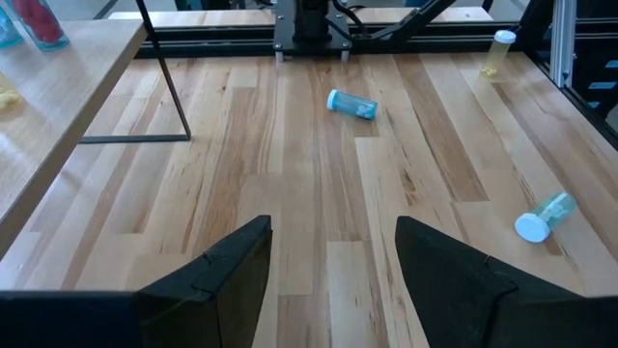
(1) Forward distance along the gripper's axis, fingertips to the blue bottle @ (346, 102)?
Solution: 322mm
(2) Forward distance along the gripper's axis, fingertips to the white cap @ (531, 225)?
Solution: 159mm
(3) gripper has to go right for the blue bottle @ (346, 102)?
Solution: yes
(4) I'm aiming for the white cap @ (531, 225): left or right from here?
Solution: right
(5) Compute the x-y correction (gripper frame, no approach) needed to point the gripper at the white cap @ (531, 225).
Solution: right by 194mm, down by 86mm
